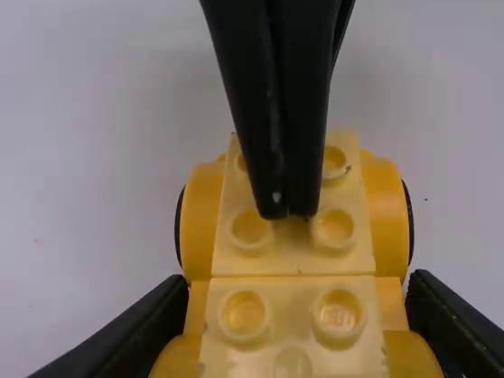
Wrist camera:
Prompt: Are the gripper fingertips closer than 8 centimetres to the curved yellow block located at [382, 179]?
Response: Yes.

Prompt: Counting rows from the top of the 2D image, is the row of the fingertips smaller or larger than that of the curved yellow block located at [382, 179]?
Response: Larger.

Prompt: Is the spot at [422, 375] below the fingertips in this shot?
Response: Yes.

